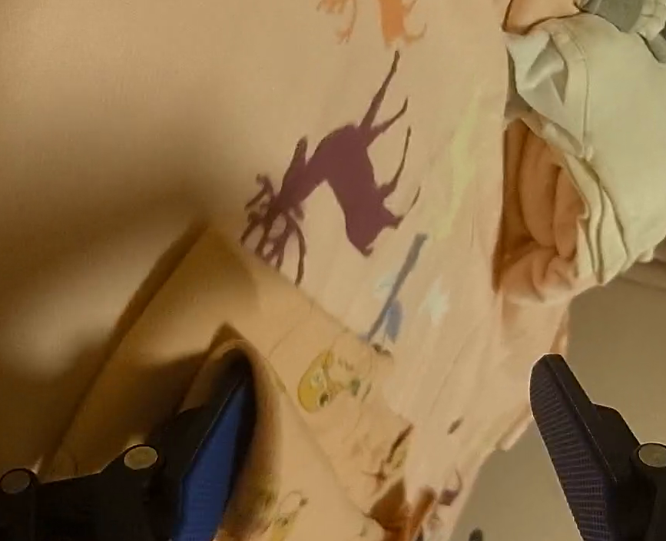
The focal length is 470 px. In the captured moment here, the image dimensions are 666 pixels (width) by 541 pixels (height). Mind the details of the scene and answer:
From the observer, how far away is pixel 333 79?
0.490 ft

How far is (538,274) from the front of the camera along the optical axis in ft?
1.382

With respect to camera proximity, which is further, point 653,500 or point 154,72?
point 154,72

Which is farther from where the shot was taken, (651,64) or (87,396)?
(651,64)

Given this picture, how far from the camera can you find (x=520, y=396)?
0.780 meters

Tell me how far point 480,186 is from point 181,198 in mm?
266

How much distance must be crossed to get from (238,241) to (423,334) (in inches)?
8.50

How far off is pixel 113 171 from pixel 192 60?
0.031 meters

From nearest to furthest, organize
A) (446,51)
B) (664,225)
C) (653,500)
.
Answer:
1. (653,500)
2. (446,51)
3. (664,225)

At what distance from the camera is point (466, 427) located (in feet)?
1.917

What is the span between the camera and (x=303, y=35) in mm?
128

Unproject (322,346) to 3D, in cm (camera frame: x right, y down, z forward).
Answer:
(-0.4, 2.9, 18.0)

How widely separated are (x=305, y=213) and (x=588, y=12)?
12.49 inches

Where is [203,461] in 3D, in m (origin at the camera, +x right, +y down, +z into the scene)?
(-0.026, 0.037, 0.085)

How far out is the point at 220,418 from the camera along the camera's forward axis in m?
0.098

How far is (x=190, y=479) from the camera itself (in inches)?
3.05

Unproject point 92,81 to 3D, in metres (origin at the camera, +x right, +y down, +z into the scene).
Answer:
(-0.047, -0.034, 0.077)

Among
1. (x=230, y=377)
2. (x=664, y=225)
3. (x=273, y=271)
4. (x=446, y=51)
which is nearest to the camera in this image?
(x=230, y=377)

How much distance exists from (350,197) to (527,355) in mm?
600

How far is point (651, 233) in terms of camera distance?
406 mm

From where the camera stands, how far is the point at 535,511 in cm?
116.9

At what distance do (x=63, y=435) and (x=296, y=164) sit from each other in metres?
0.105

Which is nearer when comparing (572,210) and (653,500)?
(653,500)
